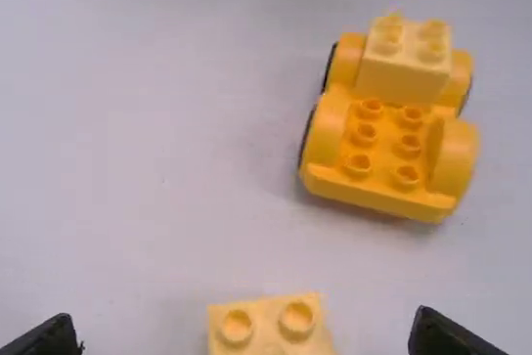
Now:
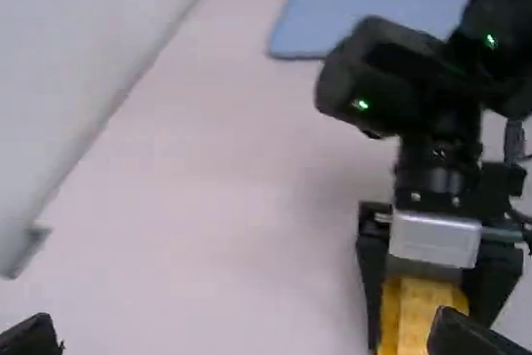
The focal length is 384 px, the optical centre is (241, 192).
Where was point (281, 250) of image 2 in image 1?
[193, 27]
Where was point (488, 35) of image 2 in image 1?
out of view
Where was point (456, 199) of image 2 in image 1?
moved
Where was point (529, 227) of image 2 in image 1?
moved
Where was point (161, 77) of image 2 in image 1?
out of view
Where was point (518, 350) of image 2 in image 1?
on the gripper
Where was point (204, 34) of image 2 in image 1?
out of view
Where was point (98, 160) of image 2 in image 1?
out of view
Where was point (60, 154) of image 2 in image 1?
out of view
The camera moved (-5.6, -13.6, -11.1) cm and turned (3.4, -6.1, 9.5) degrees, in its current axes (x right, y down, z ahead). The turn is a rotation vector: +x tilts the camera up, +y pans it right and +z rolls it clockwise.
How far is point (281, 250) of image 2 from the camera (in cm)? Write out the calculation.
In image 1: (193, 27)
Lens distortion: small
Corrected for the turn = (193, 27) rotated by (-3.4, 6.1, -9.5) degrees = (211, 61)
Shift in y = 61 - 250 = -189 px
Pixels from centre = 61 - 192 = -131 px
Depth = (focal length · move down - pixels from centre · move ahead) / shift = (384 · (-13.6) - (-131) · (-11.1)) / (-189) = (-5222.4 - 1454.1) / (-189) = -6676.5 / (-189) = 35.3 cm
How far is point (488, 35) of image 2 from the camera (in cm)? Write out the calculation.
In image 1: out of view, so can't triangulate
Depth ≈ 23.0 cm
